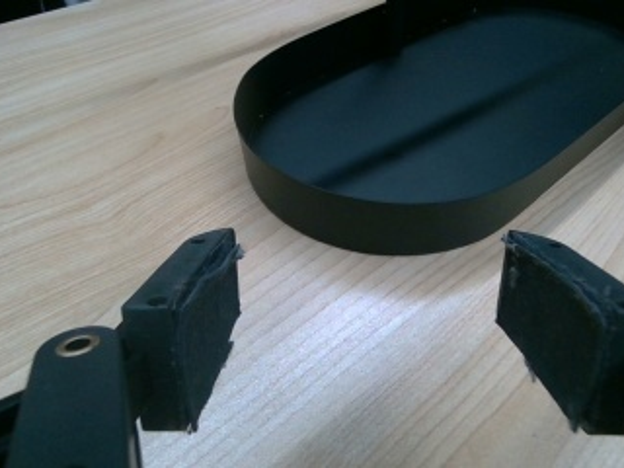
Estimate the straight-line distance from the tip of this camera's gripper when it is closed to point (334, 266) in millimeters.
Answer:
60

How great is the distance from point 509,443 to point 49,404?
0.124 metres

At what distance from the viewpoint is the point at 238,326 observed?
15.7 centimetres

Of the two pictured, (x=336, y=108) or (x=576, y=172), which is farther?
(x=336, y=108)

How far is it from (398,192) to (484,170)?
4.6 cm

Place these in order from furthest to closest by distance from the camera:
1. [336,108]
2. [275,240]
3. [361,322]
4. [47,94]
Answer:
[47,94] → [336,108] → [275,240] → [361,322]

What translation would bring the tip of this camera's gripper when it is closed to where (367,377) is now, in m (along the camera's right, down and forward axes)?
(0.004, 0.041, 0.028)

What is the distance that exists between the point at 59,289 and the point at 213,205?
0.232ft

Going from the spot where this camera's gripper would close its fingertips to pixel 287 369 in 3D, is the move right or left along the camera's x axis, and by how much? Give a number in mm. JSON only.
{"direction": "left", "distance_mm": 23}

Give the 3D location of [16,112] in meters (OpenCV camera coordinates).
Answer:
(-0.176, -0.073, 0.259)

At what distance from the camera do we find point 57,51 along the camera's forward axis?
31.0 centimetres

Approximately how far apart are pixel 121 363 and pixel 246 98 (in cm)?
17.4

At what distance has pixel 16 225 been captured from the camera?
0.197m

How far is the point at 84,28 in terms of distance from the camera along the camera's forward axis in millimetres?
336

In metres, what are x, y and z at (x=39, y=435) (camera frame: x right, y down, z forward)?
(-0.032, 0.024, 0.051)

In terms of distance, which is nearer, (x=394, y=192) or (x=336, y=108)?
(x=394, y=192)

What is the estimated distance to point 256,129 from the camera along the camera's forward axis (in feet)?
0.749

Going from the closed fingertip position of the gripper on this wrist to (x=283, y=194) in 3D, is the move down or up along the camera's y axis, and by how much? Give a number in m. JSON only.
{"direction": "up", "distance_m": 0.024}

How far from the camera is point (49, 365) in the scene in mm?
63

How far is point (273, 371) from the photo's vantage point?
0.145 m

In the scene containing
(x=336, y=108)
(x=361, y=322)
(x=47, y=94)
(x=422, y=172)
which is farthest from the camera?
(x=47, y=94)

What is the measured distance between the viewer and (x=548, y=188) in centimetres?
19.3

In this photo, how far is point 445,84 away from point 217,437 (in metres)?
0.228

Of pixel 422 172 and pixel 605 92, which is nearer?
pixel 422 172

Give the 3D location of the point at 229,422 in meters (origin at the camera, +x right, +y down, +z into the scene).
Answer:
(-0.026, 0.060, 0.135)

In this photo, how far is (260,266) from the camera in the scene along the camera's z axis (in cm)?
17.4
